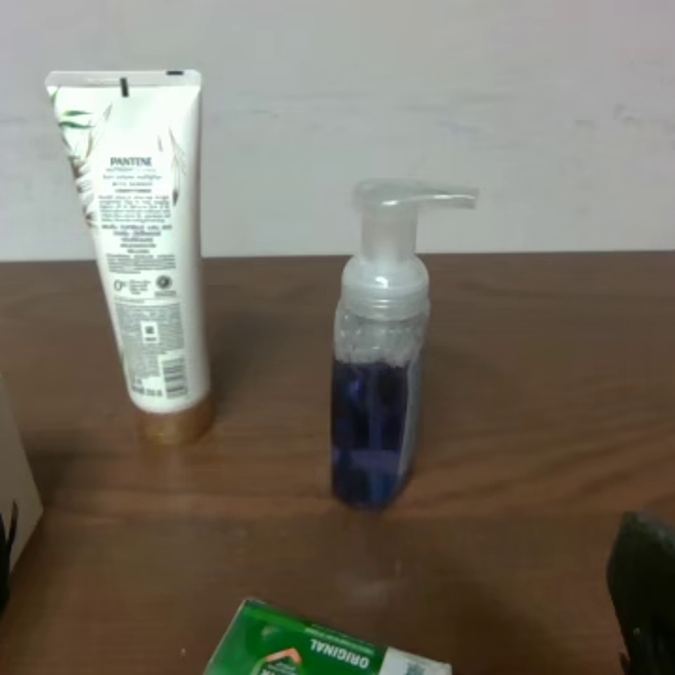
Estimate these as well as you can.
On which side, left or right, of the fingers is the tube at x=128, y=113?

left

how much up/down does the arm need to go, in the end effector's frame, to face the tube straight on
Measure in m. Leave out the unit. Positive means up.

+0.047

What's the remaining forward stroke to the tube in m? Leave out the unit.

0.235

